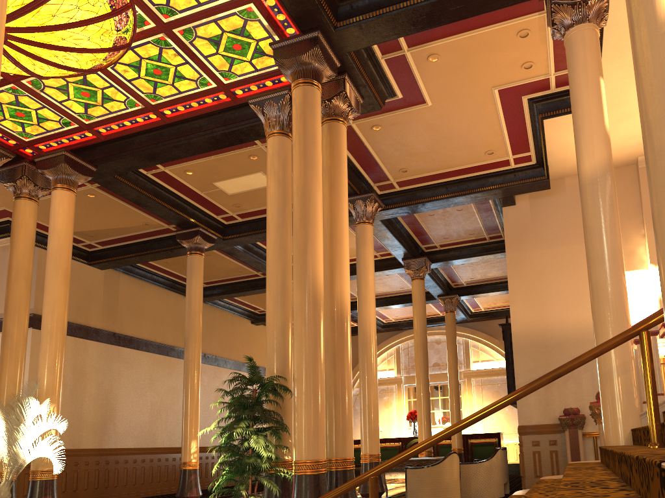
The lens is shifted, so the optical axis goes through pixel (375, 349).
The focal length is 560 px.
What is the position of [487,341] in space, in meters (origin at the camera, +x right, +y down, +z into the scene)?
(4.40, -0.32, 22.51)

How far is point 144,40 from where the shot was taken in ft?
23.2

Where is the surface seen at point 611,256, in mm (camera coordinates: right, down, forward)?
(2307, -921, 5586)

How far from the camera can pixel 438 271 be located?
55.2 ft

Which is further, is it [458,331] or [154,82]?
[458,331]

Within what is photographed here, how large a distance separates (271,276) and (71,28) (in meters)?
3.49

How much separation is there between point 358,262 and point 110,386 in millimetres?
7923

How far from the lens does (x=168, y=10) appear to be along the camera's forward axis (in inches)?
260

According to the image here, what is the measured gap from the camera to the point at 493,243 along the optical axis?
577 inches

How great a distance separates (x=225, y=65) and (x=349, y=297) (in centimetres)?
363

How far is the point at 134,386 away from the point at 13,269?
6740mm

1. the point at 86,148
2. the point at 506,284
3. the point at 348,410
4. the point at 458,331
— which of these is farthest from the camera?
the point at 458,331

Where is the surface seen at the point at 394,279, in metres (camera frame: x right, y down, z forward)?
(0.52, -2.18, 17.64)

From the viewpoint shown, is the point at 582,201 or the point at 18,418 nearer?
the point at 582,201

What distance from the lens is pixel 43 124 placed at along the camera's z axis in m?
8.74

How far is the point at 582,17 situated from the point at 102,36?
542 centimetres

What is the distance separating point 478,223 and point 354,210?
12.3ft

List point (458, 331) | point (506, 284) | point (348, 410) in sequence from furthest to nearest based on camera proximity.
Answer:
point (458, 331) → point (506, 284) → point (348, 410)

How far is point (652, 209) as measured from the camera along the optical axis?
5.28 feet

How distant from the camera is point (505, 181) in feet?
35.9

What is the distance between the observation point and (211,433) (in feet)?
60.5

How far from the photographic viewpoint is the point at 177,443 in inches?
663

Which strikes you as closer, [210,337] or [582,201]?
[582,201]
